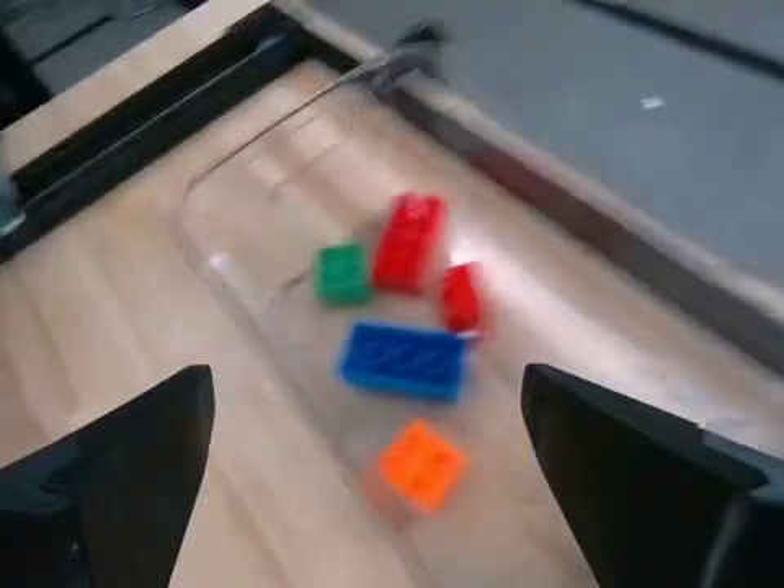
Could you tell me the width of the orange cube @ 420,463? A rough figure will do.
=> 4 cm
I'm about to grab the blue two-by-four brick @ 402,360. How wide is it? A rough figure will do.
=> 4 cm
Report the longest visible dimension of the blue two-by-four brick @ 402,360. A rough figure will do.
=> 6 cm
